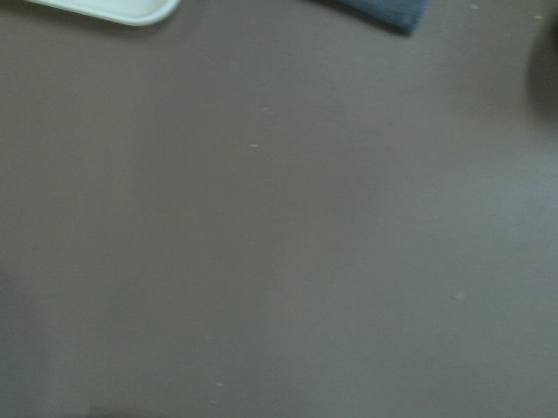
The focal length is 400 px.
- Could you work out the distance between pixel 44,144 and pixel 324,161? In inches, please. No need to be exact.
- approx. 8 inches
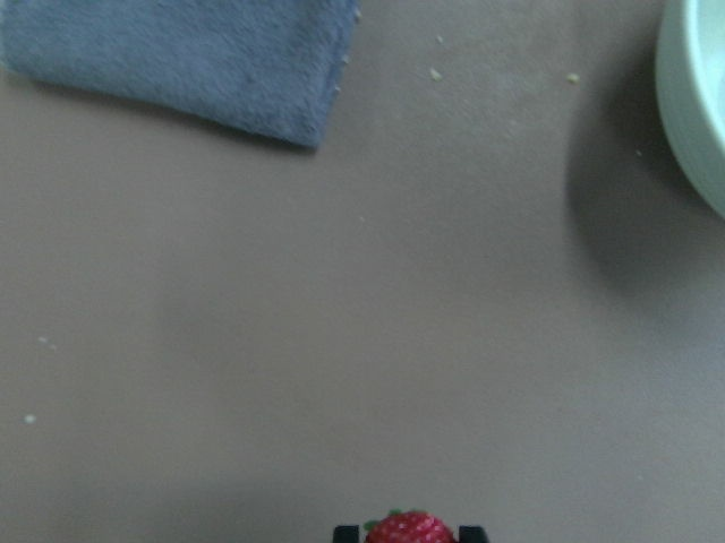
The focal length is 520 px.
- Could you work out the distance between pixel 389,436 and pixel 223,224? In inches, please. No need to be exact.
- approx. 4 inches
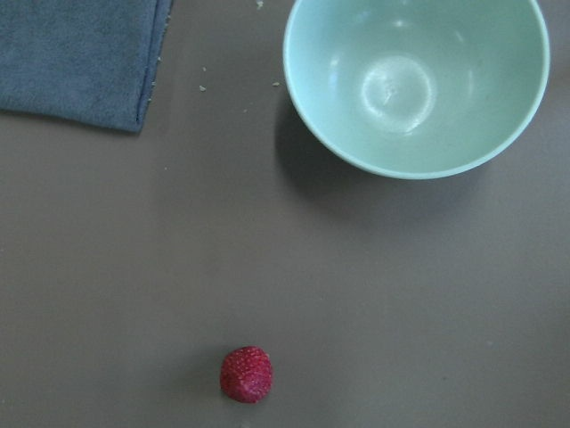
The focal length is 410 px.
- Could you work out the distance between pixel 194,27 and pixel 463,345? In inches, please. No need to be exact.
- approx. 11 inches
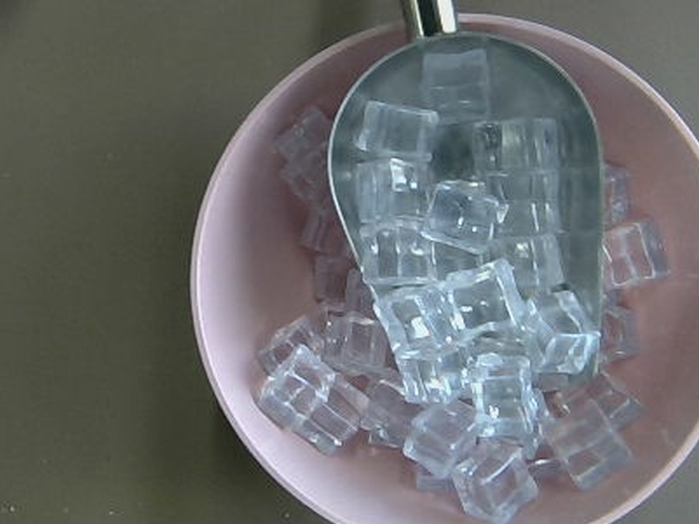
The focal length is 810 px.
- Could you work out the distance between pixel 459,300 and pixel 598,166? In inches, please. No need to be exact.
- approx. 3 inches
